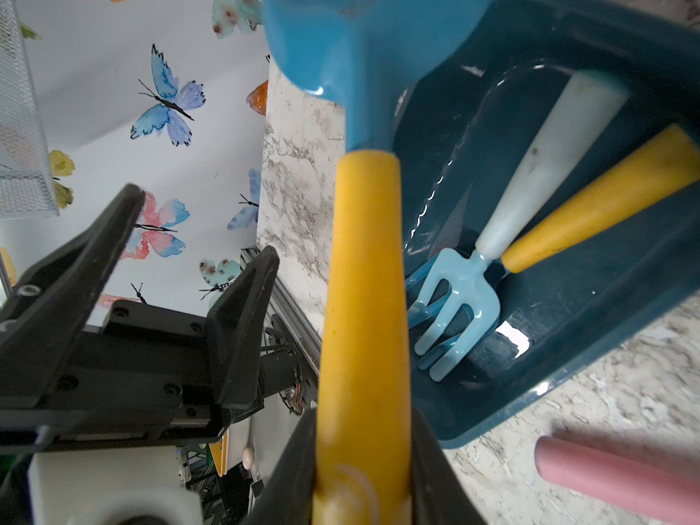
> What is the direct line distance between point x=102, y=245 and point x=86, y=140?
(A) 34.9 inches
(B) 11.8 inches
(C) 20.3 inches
(C) 20.3 inches
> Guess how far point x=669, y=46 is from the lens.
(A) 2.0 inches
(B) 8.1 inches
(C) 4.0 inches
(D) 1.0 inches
(C) 4.0 inches
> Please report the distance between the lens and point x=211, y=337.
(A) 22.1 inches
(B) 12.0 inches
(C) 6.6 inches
(C) 6.6 inches
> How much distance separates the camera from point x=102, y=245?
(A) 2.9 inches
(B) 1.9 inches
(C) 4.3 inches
(C) 4.3 inches
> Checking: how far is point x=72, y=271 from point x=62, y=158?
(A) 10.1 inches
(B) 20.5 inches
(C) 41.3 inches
(B) 20.5 inches
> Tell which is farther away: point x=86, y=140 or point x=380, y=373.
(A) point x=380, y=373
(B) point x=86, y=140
(B) point x=86, y=140
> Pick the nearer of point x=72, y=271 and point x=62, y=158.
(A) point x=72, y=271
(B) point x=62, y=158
(A) point x=72, y=271
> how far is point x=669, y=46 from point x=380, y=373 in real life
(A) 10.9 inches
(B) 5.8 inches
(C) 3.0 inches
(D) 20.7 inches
(B) 5.8 inches
